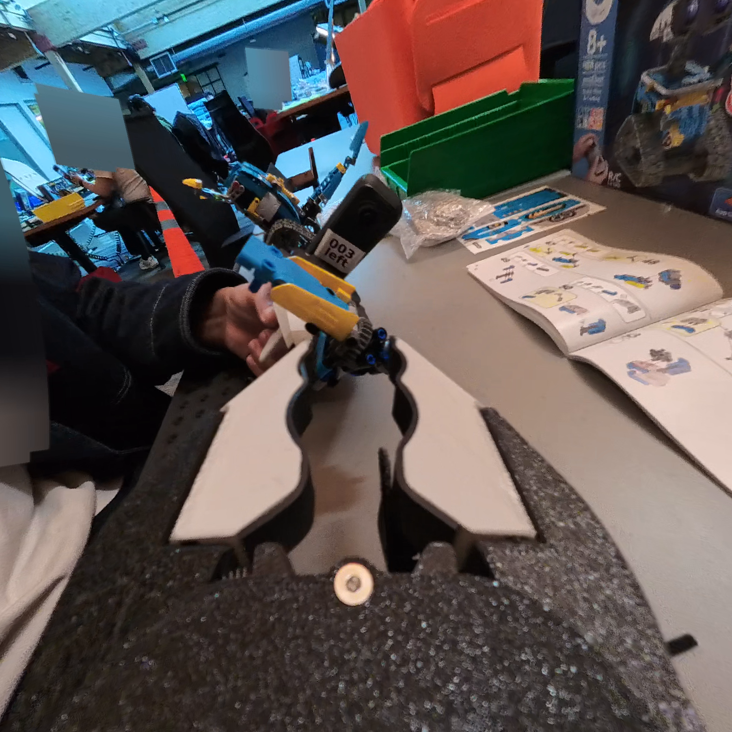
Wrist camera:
How far into the scene is the spot at pixel (298, 40), counting from the camera? Report lengths in feet. Answer in a sentence.
Answer:
Relative to the camera, the spot at pixel (298, 40) sits at a depth of 16.7 feet.
At what distance from the camera does the spot at pixel (104, 220) appear? Report lengths in feet. Answer in a sentence.
Answer:
The estimated depth of the spot at pixel (104, 220) from the camera is 9.3 feet.
Tell me the distance between the camera and the spot at pixel (25, 519). Report lengths in feet. Answer in a sentence.
Answer:
The camera sees the spot at pixel (25, 519) at a depth of 0.9 feet.
What's the distance to the spot at pixel (117, 61) from the camera position? Report lengths in feet. Answer in a sentence.
Answer:
The depth of the spot at pixel (117, 61) is 16.4 feet.
What depth does the camera see the spot at pixel (344, 147) at? Report lengths in feet. Answer in a sentence.
Answer:
In camera coordinates, the spot at pixel (344, 147) has a depth of 4.2 feet.
